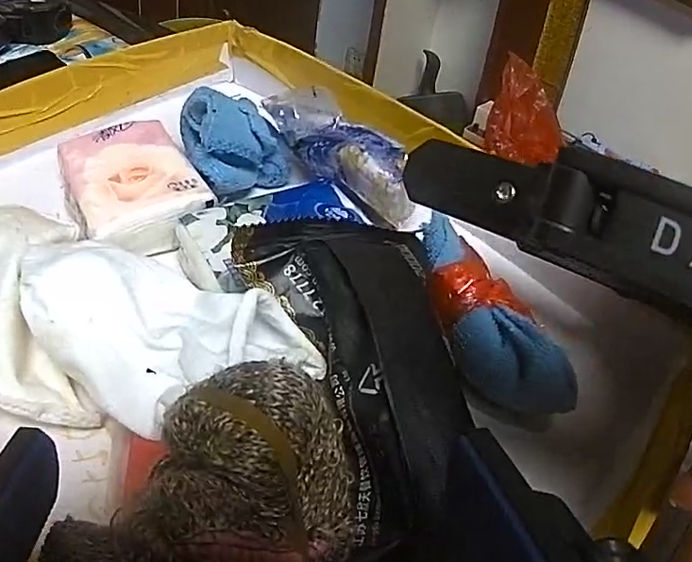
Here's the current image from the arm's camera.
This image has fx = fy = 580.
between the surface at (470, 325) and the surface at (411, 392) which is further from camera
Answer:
the surface at (470, 325)
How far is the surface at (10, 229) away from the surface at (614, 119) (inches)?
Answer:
49.0 inches
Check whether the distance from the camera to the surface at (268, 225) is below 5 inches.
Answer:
no
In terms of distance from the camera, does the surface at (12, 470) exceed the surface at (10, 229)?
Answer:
no
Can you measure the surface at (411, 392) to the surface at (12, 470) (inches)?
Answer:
4.1 inches
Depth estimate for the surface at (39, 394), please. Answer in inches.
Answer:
6.7 inches
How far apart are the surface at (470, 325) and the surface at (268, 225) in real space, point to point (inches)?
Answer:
3.0 inches
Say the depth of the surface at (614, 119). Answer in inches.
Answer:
45.2 inches
